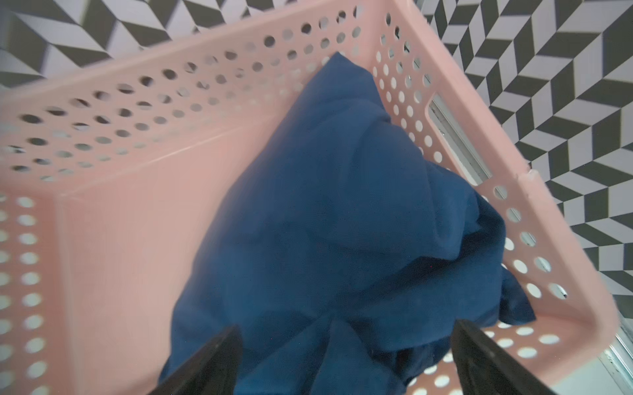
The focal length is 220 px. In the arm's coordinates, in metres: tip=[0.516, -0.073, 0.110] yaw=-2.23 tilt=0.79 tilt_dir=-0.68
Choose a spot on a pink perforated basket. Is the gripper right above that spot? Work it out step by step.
Pink perforated basket: at (136, 170)
Going straight down, the gripper lands at: (325, 306)
Error right in the picture: about -0.181 m
Error up in the picture: about 0.111 m
Picture right, in the arm's axes = (cos(yaw), sin(yaw)) = (cos(-2.23), sin(-2.23)) = (-0.612, -0.790)
Picture up, in the arm's axes = (-sin(yaw), cos(yaw)) = (0.790, -0.612)
Move = error right * picture right + error up * picture up = -0.181 * (-0.612, -0.790) + 0.111 * (0.790, -0.612) = (0.198, 0.075) m
Target = tip + move = (0.516, -0.073) + (0.198, 0.075) = (0.714, 0.002) m
Distance to move = sqrt(0.198^2 + 0.075^2) = 0.212 m
Lined up (within 0.02 m)? 0.212 >= 0.02, so no
